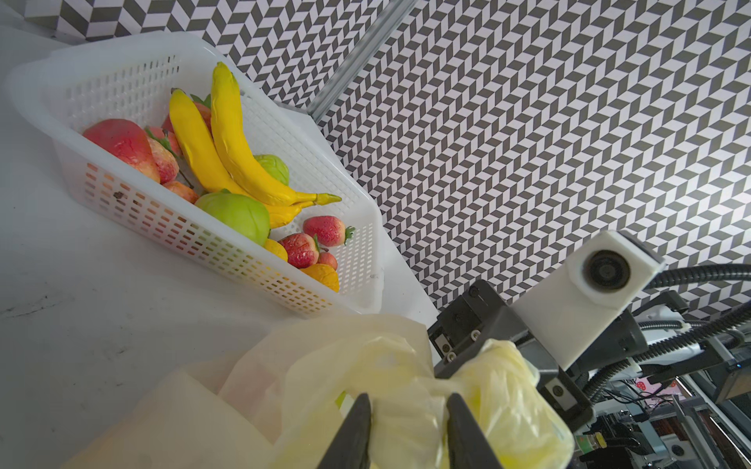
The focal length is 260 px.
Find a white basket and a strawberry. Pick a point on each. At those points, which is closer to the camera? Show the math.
White basket: pixel (95, 82), depth: about 22.7 cm
Strawberry: pixel (327, 227), depth: about 45.6 cm
Compare the depths: 22.7 < 45.6
Answer: white basket
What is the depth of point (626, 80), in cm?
54.5
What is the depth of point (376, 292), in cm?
37.1
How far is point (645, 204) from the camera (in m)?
0.59
